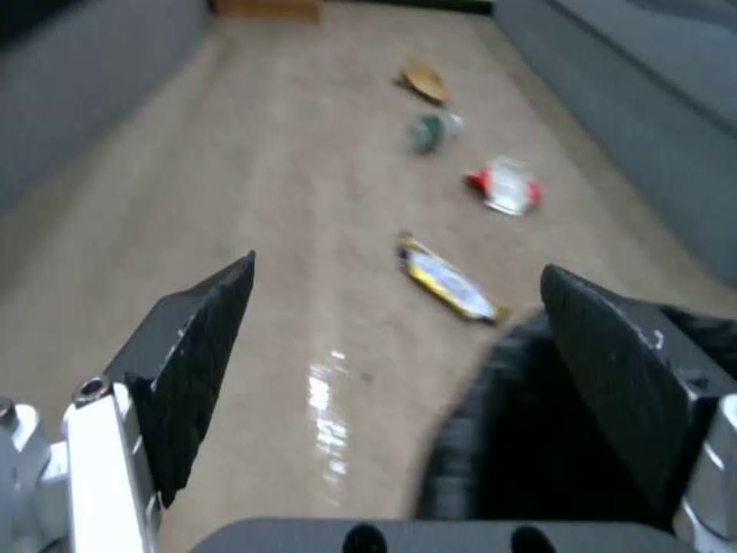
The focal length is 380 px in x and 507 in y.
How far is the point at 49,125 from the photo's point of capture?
0.714 m

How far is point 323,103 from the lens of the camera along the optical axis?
1.047m

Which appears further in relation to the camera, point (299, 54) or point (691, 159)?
point (299, 54)

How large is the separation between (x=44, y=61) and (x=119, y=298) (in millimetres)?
417

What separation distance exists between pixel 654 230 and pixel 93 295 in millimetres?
1062

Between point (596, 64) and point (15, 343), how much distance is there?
1.314m

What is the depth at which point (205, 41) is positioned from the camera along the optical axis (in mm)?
1274

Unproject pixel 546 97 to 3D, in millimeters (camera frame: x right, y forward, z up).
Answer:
(586, 1222, 433)

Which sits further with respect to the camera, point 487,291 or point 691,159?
point 691,159

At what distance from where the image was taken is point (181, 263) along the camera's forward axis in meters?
0.619

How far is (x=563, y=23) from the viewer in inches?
45.97

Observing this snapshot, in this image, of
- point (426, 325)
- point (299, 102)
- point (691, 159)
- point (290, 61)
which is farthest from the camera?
point (290, 61)

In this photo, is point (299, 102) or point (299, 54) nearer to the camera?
point (299, 102)

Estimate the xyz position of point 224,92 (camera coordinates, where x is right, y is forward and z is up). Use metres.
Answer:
(-0.403, 1.042, 0.381)

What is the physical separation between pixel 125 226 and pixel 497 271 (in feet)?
2.197

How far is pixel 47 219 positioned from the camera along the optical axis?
25.78 inches

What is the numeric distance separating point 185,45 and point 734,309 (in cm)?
141.9

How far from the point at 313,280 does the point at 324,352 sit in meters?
0.118

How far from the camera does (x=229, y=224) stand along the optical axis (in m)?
0.690

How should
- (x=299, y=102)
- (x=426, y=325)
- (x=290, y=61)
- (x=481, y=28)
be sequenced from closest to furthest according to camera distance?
(x=426, y=325) < (x=299, y=102) < (x=290, y=61) < (x=481, y=28)

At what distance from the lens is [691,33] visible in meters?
0.734

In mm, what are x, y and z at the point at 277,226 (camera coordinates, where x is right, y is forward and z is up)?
(-171, 702, 67)

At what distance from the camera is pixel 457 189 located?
32.66 inches
